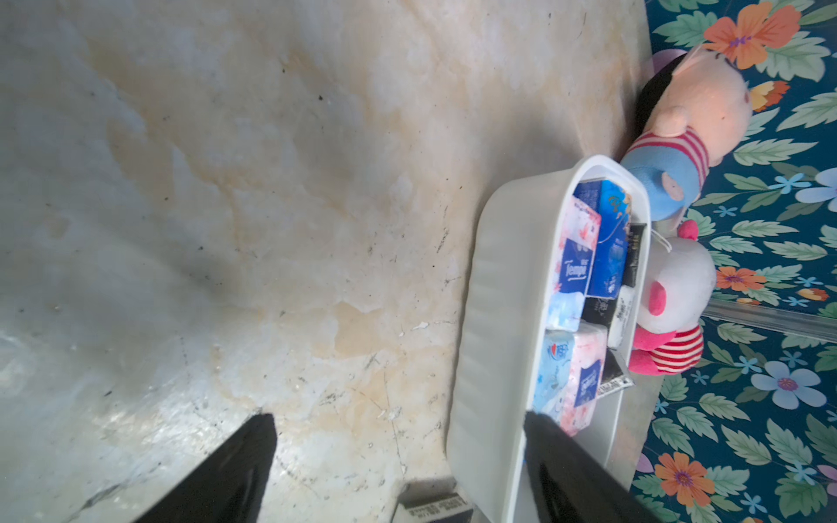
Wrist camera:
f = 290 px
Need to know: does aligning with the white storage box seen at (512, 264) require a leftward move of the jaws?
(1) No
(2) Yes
(1)
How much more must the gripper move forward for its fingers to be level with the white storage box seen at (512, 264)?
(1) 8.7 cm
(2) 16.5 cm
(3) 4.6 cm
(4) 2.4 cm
(1)
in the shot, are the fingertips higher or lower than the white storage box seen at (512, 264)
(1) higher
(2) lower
(2)
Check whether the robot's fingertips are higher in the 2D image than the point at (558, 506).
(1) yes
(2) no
(1)
